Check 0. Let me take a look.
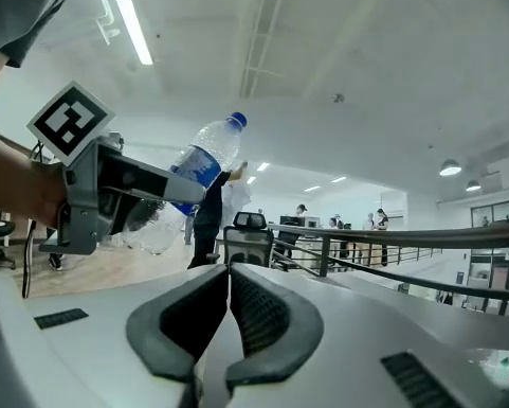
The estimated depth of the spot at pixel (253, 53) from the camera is 1.86m.
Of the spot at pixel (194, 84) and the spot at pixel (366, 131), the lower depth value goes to the spot at pixel (194, 84).
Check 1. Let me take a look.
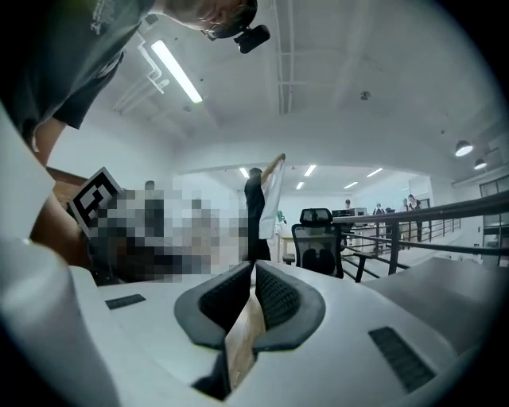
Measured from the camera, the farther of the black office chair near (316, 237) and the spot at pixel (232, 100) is the spot at pixel (232, 100).
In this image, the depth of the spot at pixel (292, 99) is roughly 2.13m.
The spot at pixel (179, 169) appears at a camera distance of 3.06m.
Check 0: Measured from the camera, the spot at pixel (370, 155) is 3.45m away.
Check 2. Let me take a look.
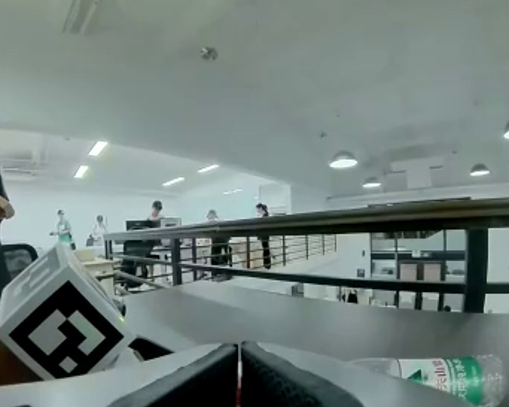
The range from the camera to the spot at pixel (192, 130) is 3.47m.
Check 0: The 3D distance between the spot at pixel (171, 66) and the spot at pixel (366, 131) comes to 4.38m.
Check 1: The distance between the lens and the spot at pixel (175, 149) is 3.17m.
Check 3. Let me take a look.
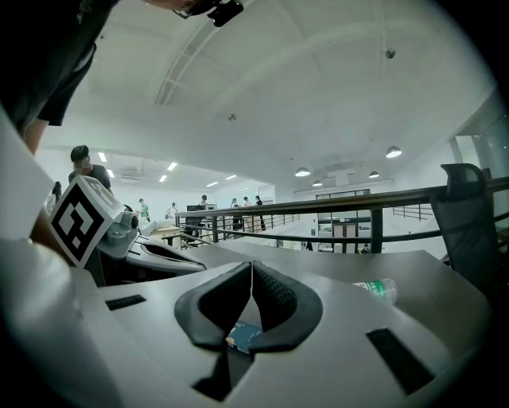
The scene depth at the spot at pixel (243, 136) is 3.64m.
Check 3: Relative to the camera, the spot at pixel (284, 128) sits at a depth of 3.35m.
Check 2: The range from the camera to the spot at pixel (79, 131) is 2.27m.
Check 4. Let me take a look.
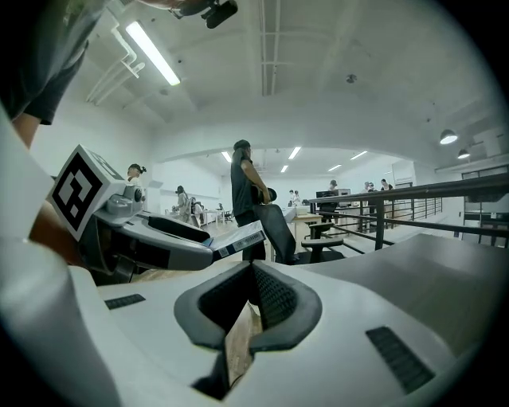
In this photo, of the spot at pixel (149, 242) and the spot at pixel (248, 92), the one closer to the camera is the spot at pixel (149, 242).
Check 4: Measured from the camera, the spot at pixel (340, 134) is 2.28m away.
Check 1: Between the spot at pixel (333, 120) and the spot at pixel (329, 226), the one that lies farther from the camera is the spot at pixel (333, 120).
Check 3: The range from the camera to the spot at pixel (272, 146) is 4.19m.
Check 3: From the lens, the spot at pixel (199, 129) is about 2.73m away.
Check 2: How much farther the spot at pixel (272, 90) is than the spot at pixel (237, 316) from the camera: 3.27m.
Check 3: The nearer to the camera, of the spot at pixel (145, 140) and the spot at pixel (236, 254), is the spot at pixel (236, 254).
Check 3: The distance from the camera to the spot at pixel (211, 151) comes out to 3.15m.
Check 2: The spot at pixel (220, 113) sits 3.74m from the camera.
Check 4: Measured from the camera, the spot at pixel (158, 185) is 2.62m away.
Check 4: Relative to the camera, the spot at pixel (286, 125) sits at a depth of 2.34m.
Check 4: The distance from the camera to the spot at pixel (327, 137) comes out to 2.34m.
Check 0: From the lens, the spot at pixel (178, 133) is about 2.69m away.
